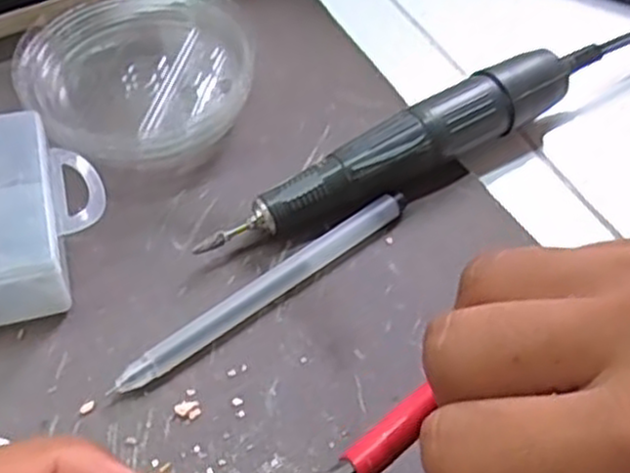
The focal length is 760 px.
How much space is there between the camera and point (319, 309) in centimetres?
27.6

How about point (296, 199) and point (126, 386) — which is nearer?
point (126, 386)

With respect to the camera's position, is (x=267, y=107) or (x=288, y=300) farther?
(x=267, y=107)

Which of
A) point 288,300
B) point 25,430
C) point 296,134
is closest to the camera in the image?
point 25,430

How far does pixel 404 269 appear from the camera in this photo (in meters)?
0.288

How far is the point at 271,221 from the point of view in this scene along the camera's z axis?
0.914ft

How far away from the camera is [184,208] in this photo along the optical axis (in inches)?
11.71

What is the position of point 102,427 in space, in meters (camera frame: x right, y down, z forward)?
(-0.069, 0.062, 0.246)

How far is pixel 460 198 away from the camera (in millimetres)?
307

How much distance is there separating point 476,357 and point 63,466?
0.089 metres

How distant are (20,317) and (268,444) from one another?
0.097 meters

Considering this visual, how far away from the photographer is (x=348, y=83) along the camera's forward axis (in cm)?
34.0

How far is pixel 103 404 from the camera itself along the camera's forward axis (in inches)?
9.83

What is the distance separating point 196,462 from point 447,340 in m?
0.106

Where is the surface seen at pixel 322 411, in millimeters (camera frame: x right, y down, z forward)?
(3, 58, 253)

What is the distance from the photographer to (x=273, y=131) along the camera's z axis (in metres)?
0.326

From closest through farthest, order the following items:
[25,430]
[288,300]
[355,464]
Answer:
[355,464]
[25,430]
[288,300]

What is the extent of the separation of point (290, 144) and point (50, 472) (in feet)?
0.655

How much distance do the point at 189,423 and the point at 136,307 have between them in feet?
0.158

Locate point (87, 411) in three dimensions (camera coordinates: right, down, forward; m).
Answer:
(-0.074, 0.057, 0.248)

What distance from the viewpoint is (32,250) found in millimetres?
247

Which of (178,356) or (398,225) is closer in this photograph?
(178,356)

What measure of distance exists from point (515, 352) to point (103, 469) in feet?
0.292
